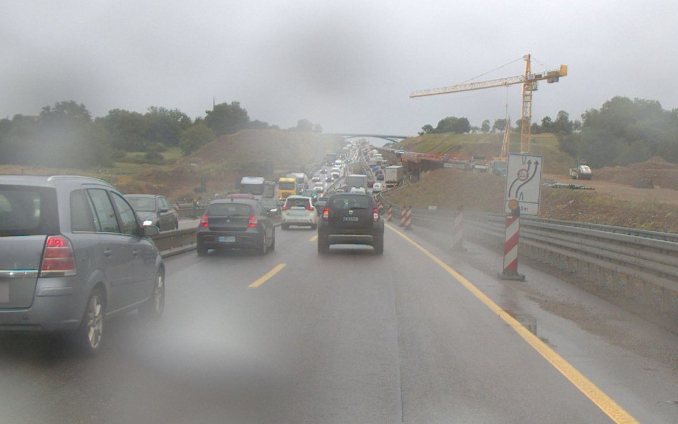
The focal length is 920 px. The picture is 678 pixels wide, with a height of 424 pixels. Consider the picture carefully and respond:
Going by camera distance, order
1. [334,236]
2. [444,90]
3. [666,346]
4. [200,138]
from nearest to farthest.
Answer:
1. [666,346]
2. [200,138]
3. [334,236]
4. [444,90]

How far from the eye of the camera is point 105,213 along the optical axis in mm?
7617

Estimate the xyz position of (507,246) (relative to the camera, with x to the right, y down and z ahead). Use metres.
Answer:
(3.28, 0.63, 17.69)

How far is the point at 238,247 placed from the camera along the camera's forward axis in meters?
22.6

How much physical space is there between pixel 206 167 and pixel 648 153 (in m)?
15.7

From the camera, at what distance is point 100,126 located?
7.53 m

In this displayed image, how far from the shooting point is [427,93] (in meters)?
27.9

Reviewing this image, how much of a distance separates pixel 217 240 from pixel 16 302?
49.8ft

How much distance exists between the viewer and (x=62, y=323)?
7606 millimetres

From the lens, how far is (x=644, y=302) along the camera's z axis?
46.7ft

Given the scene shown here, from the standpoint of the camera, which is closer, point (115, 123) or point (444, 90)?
point (115, 123)

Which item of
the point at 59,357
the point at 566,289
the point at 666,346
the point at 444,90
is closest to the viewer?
the point at 59,357

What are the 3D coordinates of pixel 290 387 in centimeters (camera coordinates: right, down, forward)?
(-38, 133, 737)

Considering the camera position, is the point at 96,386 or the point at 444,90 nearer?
the point at 96,386

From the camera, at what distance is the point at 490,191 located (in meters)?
18.0

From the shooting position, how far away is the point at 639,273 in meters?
14.3

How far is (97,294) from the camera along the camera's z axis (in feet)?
24.7

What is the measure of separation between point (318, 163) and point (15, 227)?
16.8 meters

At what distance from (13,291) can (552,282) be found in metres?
12.3

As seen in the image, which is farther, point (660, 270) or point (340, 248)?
point (340, 248)

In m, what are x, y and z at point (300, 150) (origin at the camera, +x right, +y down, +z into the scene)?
(-1.02, -1.53, 24.08)

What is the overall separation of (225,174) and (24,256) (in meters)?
15.2

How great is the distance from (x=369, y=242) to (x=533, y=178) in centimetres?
931
